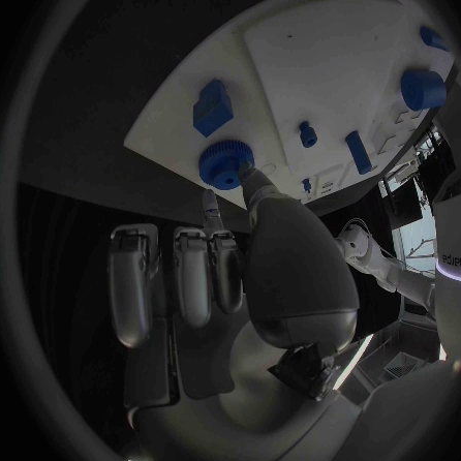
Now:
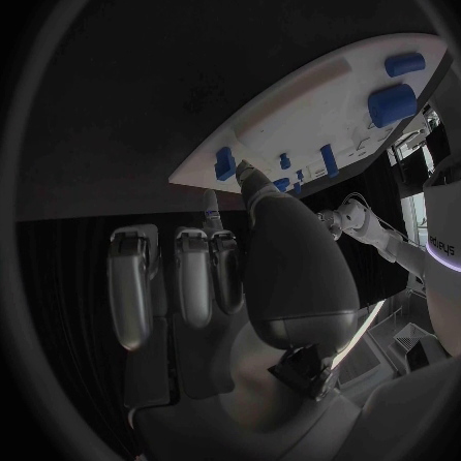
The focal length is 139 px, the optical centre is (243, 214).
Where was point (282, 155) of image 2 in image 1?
[303, 124]
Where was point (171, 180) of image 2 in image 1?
[127, 144]
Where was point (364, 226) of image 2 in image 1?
[367, 255]
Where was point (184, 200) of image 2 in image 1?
[154, 195]
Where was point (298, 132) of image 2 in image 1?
[333, 83]
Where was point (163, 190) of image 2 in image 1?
[122, 168]
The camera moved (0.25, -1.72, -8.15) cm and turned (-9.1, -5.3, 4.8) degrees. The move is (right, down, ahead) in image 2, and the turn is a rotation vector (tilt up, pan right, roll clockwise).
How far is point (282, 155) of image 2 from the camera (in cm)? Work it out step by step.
In image 1: (303, 124)
Lens distortion: too large to triangulate
Estimated depth: about 16.5 cm
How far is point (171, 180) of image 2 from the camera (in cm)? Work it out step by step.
In image 1: (127, 144)
Lens distortion: too large to triangulate
Estimated depth: about 17.0 cm
